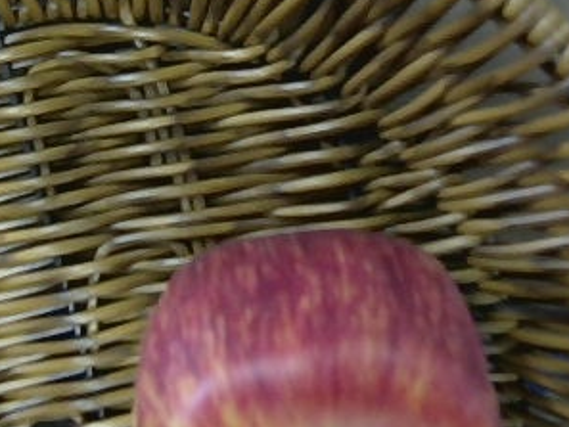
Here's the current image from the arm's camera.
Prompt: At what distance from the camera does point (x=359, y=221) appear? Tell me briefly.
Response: Relative to the camera, point (x=359, y=221) sits at a depth of 200mm.

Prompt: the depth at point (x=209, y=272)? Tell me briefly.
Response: Measured from the camera, point (x=209, y=272) is 158mm away.

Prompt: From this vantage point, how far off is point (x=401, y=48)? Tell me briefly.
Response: Point (x=401, y=48) has a depth from the camera of 177mm.

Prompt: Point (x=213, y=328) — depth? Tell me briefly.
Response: Point (x=213, y=328) appears at a camera distance of 148mm.

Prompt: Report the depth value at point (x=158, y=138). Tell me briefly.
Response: The distance from the camera to point (x=158, y=138) is 197mm.

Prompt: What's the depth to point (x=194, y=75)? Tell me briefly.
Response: From where the picture was taken, point (x=194, y=75) is about 194mm away.

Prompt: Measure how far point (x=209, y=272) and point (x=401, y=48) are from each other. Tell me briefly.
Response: The segment joining point (x=209, y=272) and point (x=401, y=48) has a length of 60mm.

